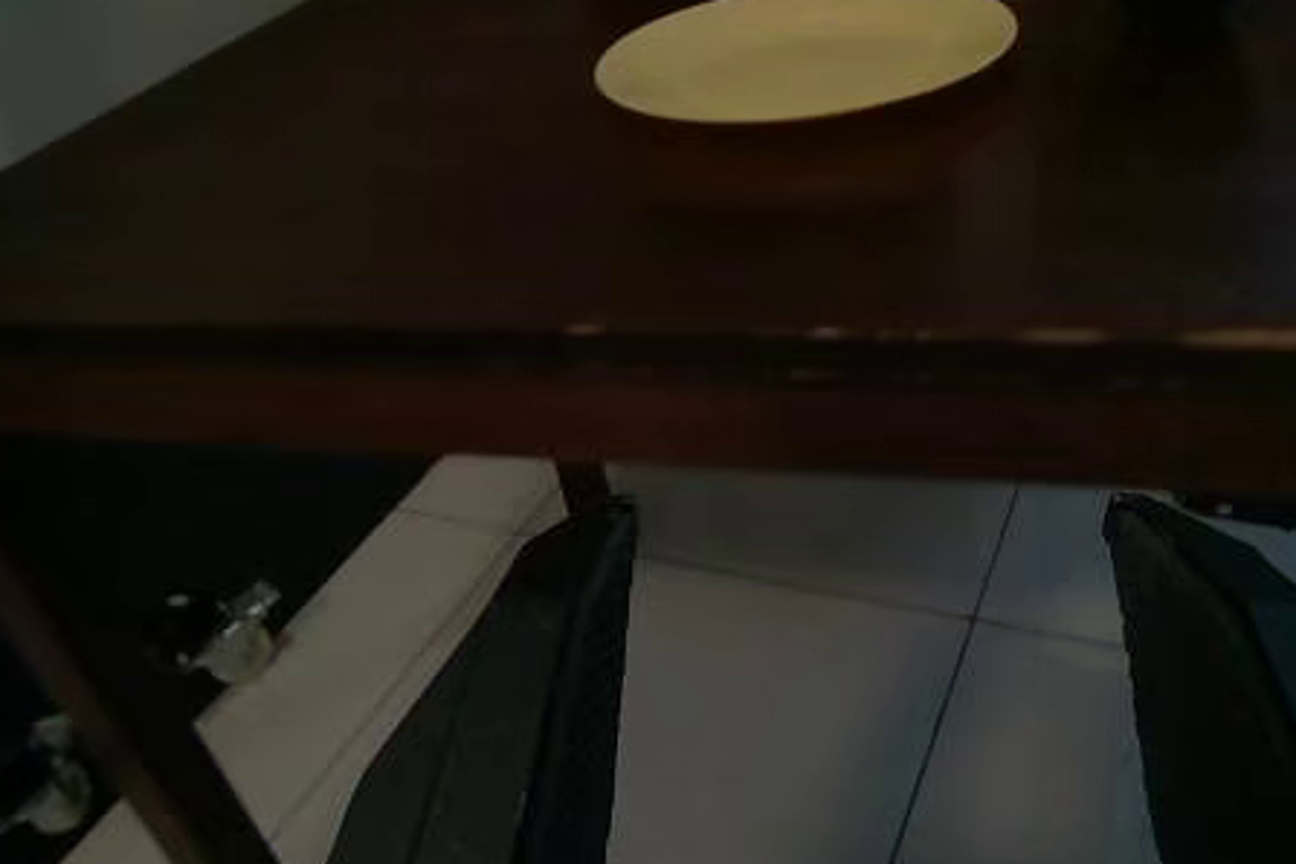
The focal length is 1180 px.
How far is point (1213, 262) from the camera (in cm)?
37.0
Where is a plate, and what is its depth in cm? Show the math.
Pixel: (807, 50)
Endpoints: (595, 77), (1015, 25)
Span in the image = √((1015 - 595)² + (77 - 25)²) = 423 px
Physical span ≈ 20.9 cm
Depth = focal length · physical span / span in the image = 1180 · 20.9 / 423 = 58.3 cm
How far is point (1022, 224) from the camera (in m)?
0.410
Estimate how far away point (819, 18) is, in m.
0.643
